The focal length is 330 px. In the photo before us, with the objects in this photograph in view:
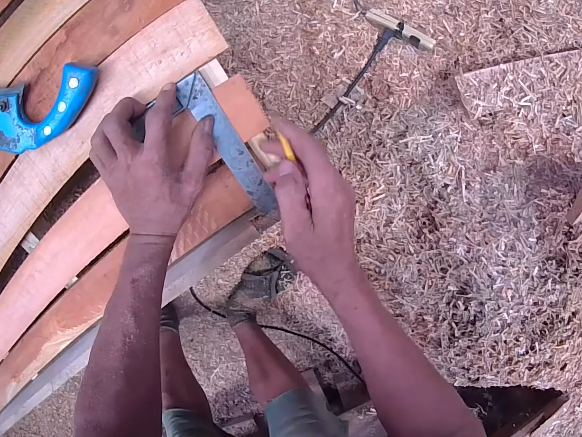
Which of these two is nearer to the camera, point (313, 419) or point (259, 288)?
point (313, 419)

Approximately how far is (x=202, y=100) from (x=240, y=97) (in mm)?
42

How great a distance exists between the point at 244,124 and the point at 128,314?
23.0 centimetres

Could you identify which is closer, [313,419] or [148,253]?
[148,253]

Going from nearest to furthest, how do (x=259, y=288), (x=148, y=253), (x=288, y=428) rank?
(x=148, y=253)
(x=288, y=428)
(x=259, y=288)

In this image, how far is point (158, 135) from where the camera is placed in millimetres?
275

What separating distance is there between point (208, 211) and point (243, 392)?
2.669ft

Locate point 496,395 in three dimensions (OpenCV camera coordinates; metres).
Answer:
(0.532, 0.459, 0.632)

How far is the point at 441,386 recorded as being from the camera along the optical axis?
28.4 centimetres

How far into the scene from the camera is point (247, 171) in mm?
372

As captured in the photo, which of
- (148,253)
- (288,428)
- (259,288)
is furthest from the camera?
(259,288)

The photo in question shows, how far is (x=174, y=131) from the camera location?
32.5 cm

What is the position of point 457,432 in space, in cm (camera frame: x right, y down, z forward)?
(17.3, 22.8, 25.7)

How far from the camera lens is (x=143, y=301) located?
0.931ft

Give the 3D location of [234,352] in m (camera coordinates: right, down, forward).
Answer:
(-0.194, 0.433, 0.996)

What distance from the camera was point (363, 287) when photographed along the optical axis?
1.020ft

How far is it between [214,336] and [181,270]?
0.622 metres

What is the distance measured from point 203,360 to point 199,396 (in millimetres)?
356

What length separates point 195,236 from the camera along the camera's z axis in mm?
433

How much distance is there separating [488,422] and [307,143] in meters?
0.752

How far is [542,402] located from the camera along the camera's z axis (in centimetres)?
48.3

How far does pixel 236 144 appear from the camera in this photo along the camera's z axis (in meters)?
0.356
